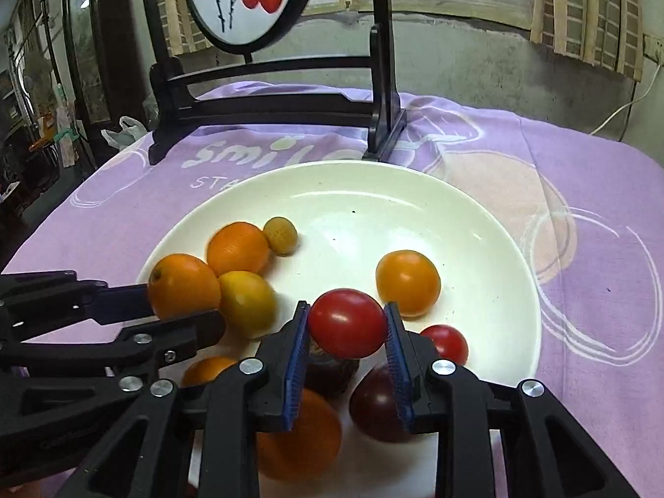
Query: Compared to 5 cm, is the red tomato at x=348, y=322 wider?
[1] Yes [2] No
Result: 2
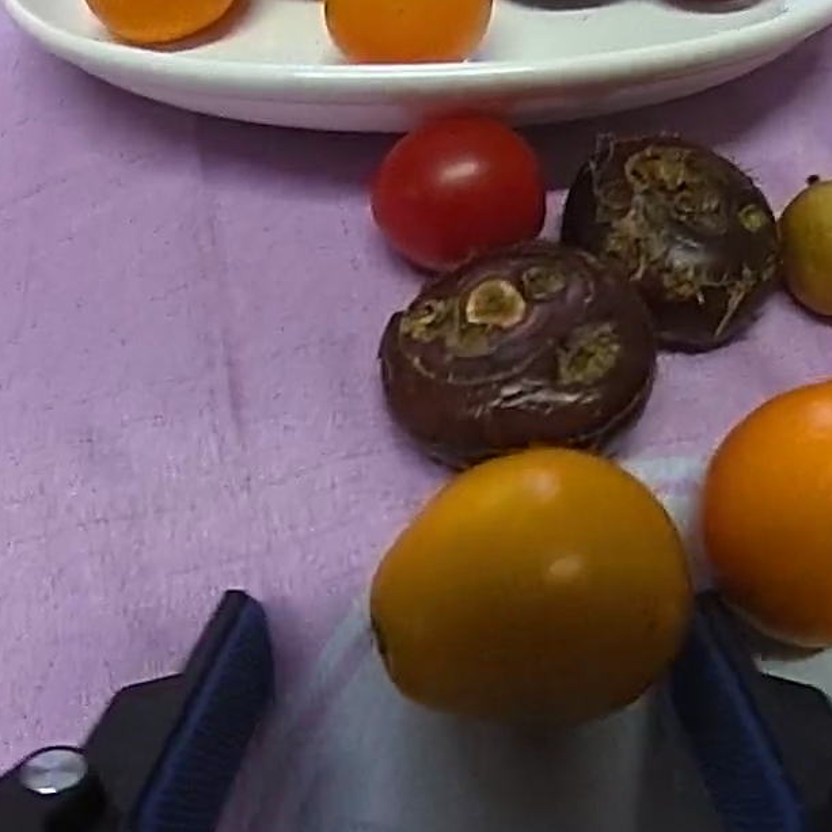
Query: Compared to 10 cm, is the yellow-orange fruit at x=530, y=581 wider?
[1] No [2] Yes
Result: 1
